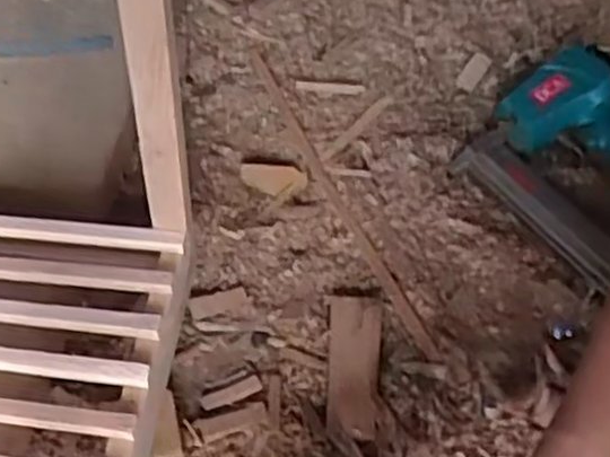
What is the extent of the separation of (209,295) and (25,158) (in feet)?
0.634

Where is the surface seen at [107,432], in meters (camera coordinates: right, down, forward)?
(-0.114, 0.119, 0.471)

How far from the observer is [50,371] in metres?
0.498

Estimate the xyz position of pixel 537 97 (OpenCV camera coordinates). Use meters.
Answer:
(0.201, -0.114, 0.762)

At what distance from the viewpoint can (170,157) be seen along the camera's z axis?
0.502m

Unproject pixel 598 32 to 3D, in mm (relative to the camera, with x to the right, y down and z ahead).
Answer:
(300, -202, 909)

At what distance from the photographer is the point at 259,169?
0.732m

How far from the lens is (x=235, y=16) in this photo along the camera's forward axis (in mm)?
856

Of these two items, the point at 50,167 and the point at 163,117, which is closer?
the point at 163,117

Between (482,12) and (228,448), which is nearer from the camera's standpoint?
(228,448)

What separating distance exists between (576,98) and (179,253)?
1.310ft

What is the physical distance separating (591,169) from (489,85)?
0.452 feet

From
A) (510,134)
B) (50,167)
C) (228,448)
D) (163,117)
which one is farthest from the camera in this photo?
(510,134)

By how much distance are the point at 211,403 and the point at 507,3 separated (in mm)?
549

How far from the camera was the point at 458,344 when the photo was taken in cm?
65.6

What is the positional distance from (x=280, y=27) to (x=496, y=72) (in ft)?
0.713

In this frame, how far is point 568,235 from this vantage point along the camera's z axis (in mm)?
722

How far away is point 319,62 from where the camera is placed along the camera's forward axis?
836 mm

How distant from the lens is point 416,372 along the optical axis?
0.628 metres

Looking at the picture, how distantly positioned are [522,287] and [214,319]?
9.86 inches

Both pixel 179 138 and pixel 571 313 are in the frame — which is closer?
pixel 179 138

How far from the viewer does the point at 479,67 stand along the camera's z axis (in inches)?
33.33

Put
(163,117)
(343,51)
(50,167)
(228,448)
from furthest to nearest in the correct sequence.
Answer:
(343,51) → (50,167) → (228,448) → (163,117)
